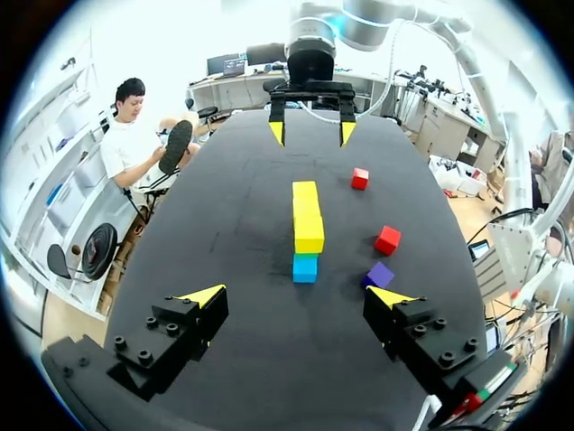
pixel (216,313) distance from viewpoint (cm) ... 8.3
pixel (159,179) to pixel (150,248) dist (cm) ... 91.7
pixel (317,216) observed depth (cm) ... 21.3
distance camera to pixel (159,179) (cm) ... 98.1
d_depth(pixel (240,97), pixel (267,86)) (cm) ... 115.8
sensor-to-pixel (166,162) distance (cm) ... 83.6
